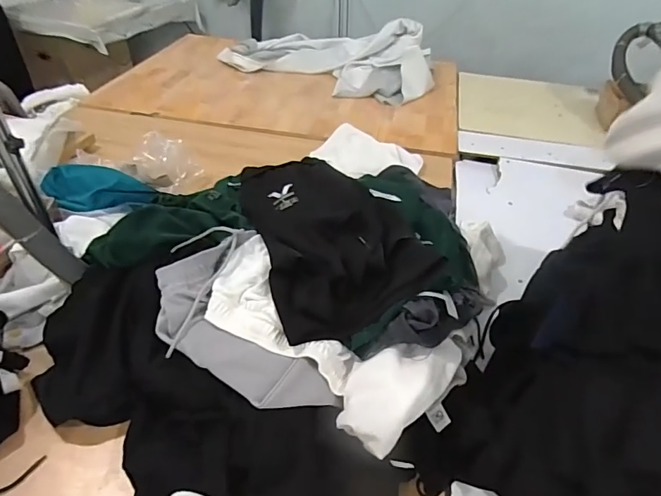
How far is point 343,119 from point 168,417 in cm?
104.8

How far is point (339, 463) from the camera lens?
1.714 ft

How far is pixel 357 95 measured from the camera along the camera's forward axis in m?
1.471

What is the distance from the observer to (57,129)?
3.554 feet

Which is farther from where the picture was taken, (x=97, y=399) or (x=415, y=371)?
(x=97, y=399)

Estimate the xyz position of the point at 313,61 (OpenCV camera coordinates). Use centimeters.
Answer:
(-6.8, -72.9, 168.5)

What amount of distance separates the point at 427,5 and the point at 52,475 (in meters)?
2.500

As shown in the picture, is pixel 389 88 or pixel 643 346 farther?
pixel 389 88

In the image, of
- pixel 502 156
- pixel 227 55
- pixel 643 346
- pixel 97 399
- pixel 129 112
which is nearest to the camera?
pixel 643 346

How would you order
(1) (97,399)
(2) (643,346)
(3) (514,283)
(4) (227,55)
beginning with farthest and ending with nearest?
1. (4) (227,55)
2. (3) (514,283)
3. (1) (97,399)
4. (2) (643,346)

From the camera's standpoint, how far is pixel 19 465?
1.859ft

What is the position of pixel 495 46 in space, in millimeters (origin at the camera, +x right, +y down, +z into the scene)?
(926, -1131, 2412)

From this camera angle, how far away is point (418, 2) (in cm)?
221.2

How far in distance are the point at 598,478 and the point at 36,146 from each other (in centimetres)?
120.1

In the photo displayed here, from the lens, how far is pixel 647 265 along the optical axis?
485mm

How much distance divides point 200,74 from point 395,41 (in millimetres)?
741

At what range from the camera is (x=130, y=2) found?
2385 mm

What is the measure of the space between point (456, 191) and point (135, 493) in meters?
0.908

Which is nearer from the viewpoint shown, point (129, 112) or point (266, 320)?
point (266, 320)

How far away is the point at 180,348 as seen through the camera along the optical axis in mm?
568

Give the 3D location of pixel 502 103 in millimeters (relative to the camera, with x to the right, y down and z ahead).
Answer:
(606, -512, 1521)

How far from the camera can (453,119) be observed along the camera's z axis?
4.541ft

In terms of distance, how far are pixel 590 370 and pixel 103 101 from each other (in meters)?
1.522
